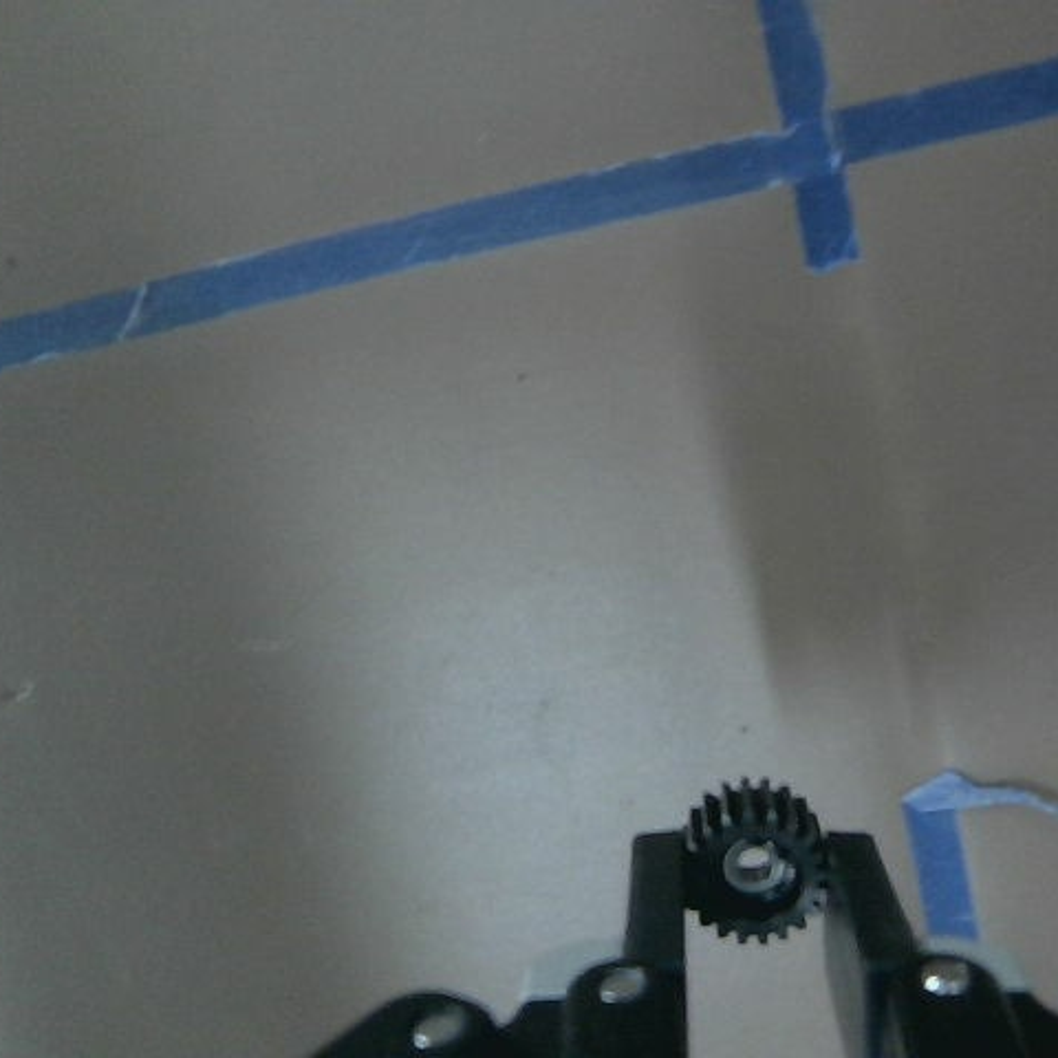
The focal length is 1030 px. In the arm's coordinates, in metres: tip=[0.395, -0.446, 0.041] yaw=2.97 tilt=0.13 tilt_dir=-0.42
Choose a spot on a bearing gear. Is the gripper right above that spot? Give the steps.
Bearing gear: pixel (757, 871)
Spot straight below the gripper: (752, 898)
Gap right in the image ≈ 0.001 m
Gap up in the image ≈ 0.007 m
Image right, in the arm's axes = (cos(yaw), sin(yaw)) = (cos(2.97), sin(2.97)) = (-0.985, 0.171)
Image up, in the arm's axes = (-sin(yaw), cos(yaw)) = (-0.171, -0.985)
Move = gap right · image right + gap up · image up = 0.001 · (-0.985, 0.171) + 0.007 · (-0.171, -0.985) = (-0.002, -0.007) m
New position = tip + move = (0.395, -0.446) + (-0.002, -0.007) = (0.393, -0.453) m
Distance to move = √((-0.002)² + (-0.007)²) = 0.007 m
Lined up (within 0.02 m)? 0.007 < 0.02, so yes
